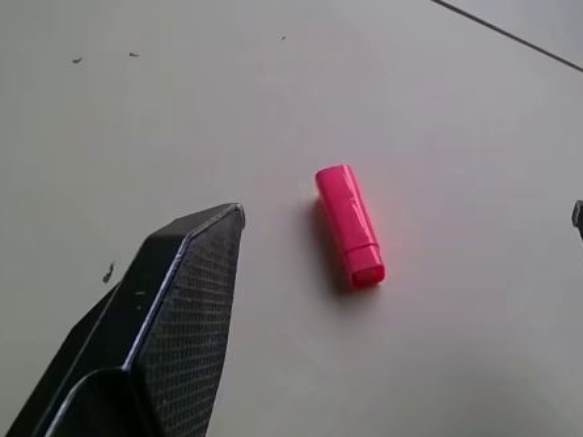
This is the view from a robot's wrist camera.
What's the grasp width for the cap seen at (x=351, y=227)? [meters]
0.011

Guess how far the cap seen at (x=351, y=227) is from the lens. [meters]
0.129

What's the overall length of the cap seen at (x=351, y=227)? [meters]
0.034

